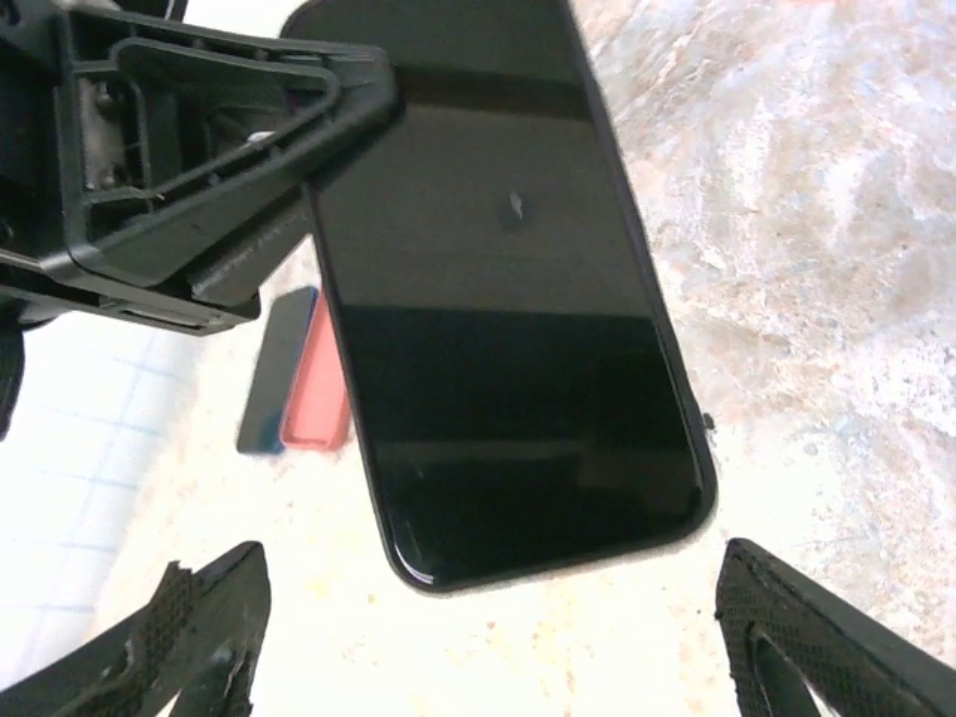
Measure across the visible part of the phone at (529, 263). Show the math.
Real size ≈ 7.3 cm
Endpoints: (330, 309), (645, 237)
Size in pixels = √((645 - 330)² + (309 - 237)²) = 323 px
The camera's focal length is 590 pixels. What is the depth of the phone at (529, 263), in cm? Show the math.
Distance = focal length · real size / size in pixels = 590 · 7.3 / 323 = 13.3 cm
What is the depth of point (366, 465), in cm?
13.2
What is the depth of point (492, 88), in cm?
13.4
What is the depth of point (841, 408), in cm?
22.0
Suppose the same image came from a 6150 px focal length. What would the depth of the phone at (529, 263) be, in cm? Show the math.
Distance = focal length · real size / size in pixels = 6150 · 7.3 / 323 = 139.0 cm
